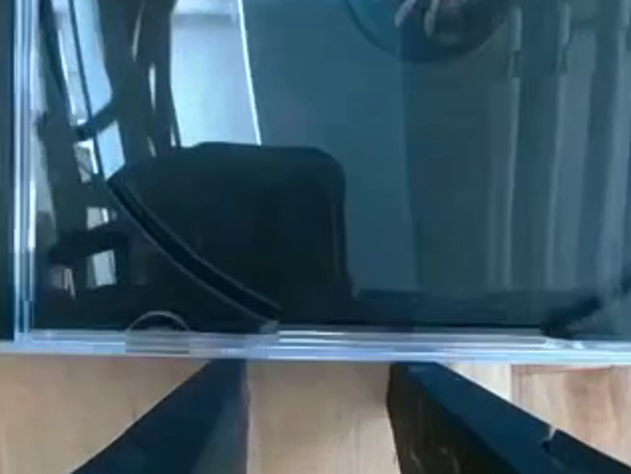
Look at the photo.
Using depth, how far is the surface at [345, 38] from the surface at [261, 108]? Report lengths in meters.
Close to 0.015 meters.
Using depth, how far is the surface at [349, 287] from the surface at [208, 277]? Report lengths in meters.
Close to 0.020 meters.
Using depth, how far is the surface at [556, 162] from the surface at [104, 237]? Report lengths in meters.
Close to 0.066 meters.
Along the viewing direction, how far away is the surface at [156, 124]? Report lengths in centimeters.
Looks like 9.0 centimeters.
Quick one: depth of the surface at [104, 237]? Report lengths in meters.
The depth is 0.089 meters.
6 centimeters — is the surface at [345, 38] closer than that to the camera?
nope
